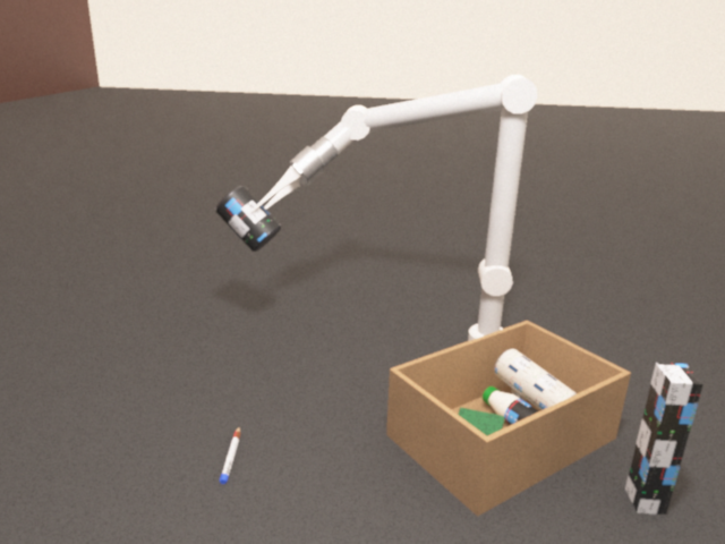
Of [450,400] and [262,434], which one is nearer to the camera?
[262,434]

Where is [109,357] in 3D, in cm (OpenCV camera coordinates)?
(-48.1, 16.3, 113.7)

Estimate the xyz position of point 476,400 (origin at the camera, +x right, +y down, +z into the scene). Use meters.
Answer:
(0.195, 0.220, 1.035)

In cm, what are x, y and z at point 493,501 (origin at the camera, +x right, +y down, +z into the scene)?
(17.4, 30.5, 80.7)

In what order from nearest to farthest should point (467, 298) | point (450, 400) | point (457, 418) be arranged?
point (457, 418) < point (450, 400) < point (467, 298)

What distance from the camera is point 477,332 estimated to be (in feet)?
3.920

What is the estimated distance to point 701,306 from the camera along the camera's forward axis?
4.650 feet

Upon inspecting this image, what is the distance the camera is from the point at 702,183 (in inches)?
100.03

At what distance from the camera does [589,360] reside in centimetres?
95.8

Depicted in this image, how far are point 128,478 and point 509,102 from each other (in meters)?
0.824

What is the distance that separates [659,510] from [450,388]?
0.334m

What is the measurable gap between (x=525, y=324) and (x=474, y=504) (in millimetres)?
357

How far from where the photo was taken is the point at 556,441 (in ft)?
2.791

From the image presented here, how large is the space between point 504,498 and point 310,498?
0.861 ft

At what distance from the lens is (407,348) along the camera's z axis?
1.200 m

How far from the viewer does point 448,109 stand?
107.2 centimetres

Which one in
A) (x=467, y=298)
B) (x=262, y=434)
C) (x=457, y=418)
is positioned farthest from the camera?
(x=467, y=298)

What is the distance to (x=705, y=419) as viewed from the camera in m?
1.009

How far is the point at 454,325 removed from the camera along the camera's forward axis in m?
1.295

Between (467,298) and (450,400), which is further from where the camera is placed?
(467,298)

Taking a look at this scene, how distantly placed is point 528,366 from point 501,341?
77mm

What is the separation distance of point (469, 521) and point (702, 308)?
92.5cm
